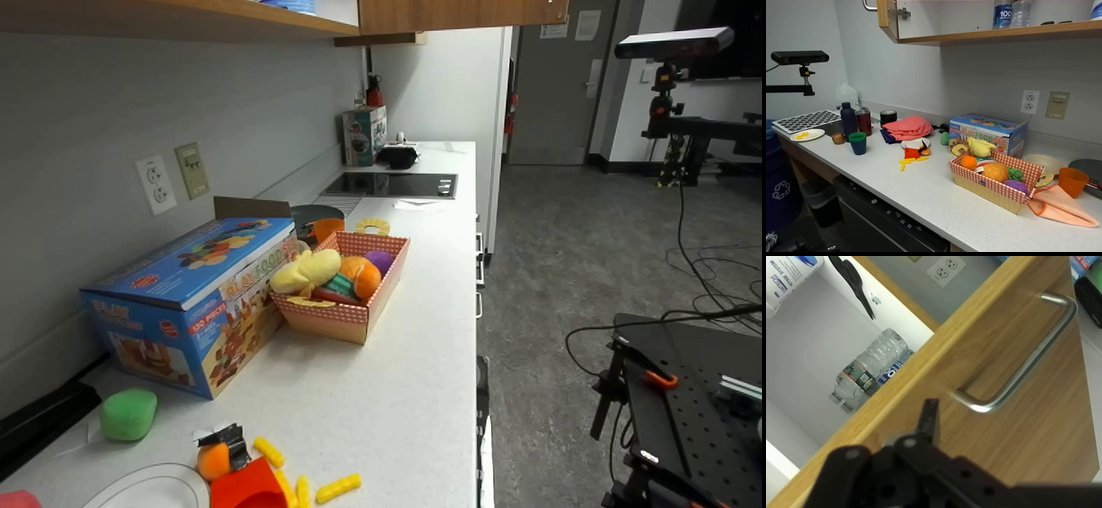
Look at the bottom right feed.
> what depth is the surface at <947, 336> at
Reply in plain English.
Estimated at 19.8 cm.
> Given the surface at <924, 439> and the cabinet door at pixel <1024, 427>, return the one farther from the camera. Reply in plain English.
The cabinet door at pixel <1024, 427> is further.
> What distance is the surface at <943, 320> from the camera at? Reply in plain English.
92.0 cm from the camera.
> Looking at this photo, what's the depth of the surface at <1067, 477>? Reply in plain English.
Depth: 42.4 cm.
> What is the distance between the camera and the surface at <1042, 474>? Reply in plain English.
About 36.7 cm.
